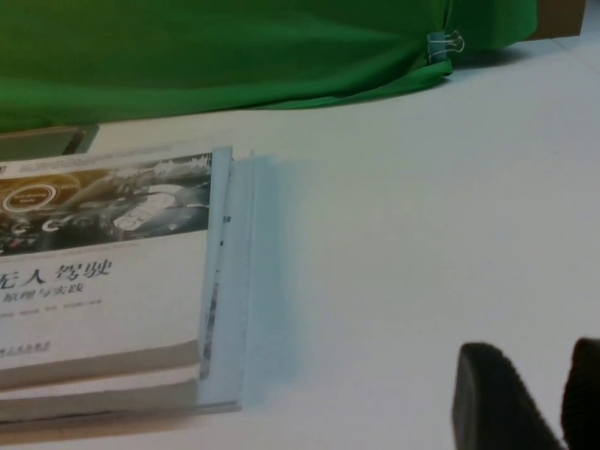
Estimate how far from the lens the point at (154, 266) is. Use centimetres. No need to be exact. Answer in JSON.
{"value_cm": 30}
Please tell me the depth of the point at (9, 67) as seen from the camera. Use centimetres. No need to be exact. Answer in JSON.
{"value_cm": 55}
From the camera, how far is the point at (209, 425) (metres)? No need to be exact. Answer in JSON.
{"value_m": 0.27}
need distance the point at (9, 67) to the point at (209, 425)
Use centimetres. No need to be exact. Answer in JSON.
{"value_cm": 44}
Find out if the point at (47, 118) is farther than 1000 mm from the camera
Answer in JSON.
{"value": false}
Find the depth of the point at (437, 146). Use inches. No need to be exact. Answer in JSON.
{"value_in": 18}
